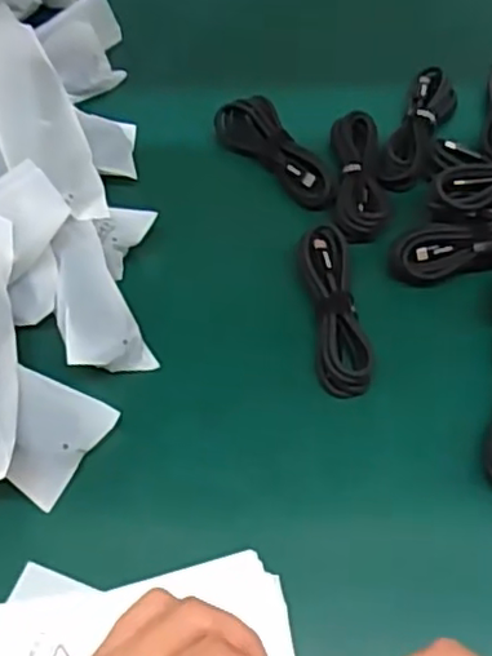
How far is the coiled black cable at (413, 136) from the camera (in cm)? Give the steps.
Endpoints: (442, 70), (390, 190)
Actual span ≈ 9.4 cm
Span in the image = √((442 − 390)² + (190 − 70)²) = 131 px
Focal length ≈ 750 px
Depth = focal length × actual span / span in the image = 750 × 9.4 / 131 = 53.8 cm
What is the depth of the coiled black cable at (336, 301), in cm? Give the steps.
Endpoints: (322, 224), (350, 397)
Actual span ≈ 10.7 cm
Span in the image = √((350 − 322)² + (397 − 224)²) = 175 px
Depth = focal length × actual span / span in the image = 750 × 10.7 / 175 = 45.9 cm
